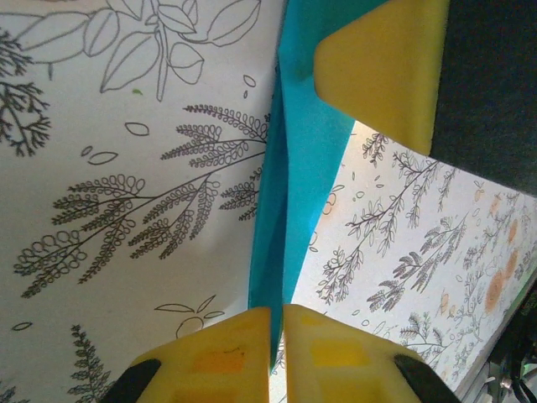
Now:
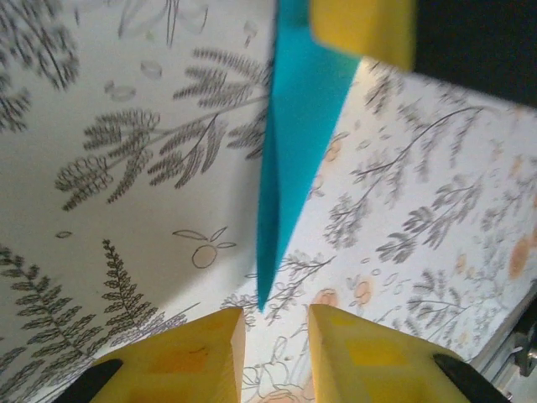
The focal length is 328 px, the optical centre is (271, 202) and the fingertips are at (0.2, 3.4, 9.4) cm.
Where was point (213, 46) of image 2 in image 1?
[208, 100]
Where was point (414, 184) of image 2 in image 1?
[405, 230]
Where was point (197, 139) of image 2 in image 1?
[186, 203]
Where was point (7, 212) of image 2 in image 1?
out of view
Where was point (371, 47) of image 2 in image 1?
[386, 123]
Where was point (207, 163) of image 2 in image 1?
[197, 228]
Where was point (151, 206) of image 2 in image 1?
[131, 281]
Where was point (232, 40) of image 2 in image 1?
[229, 93]
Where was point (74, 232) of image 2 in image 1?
[35, 322]
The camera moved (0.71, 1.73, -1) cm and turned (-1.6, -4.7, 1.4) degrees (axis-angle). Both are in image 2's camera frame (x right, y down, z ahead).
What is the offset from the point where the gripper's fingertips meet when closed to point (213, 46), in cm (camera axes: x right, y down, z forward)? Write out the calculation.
Same point in image 1: (208, 100)
Lens distortion: small
Corrected for the turn = (208, 100) rotated by (1.6, 4.7, -1.4) degrees = (233, 92)
Shift in y = 92 − 46 = 46 px
Pixels from centre = 92 − 202 = -110 px
Depth = (focal length × move down − pixels from centre × move ahead) ÷ shift = (328 × 1.73 − (-110) × (-1)) ÷ 46 = (567.44 − 110) ÷ 46 = 457.44 ÷ 46 = 9.9 cm
Right of the camera = (x − centre x) × depth ÷ focal length = (213 − 271) × 9.9 ÷ 328 = -1.8 cm
Down from the camera = (y − centre y) × depth ÷ focal length = (46 − 202) × 9.9 ÷ 328 = -4.7 cm
From the fingertips = (right, down, depth) − fingertips = (-1.8, -4.7, 9.9) − (0.2, 3.4, 9.4) = (-2.0, -8.1, 0.5) cm
Between the fingers? no
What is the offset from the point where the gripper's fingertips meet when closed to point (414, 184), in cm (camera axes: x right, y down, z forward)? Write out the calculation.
Same point in image 1: (405, 230)
Lens distortion: small
Corrected for the turn = (405, 230) rotated by (1.6, 4.7, -1.4) degrees = (438, 218)
Shift in y = 218 − 184 = 34 px
Pixels from centre = 218 − 202 = 16 px
Depth = (focal length × move down − pixels from centre × move ahead) ÷ shift = (328 × 1.73 − 16 × (-1)) ÷ 34 = (567.44 − (-16)) ÷ 34 = 583.44 ÷ 34 = 17.2 cm
Right of the camera = (x − centre x) × depth ÷ focal length = (414 − 271) × 17.2 ÷ 328 = 7.5 cm
Down from the camera = (y − centre y) × depth ÷ focal length = (184 − 202) × 17.2 ÷ 328 = -0.9 cm
From the fingertips = (right, down, depth) − fingertips = (7.5, -0.9, 17.2) − (0.2, 3.4, 9.4) = (7.3, -4.3, 7.8) cm
Between the fingers? no
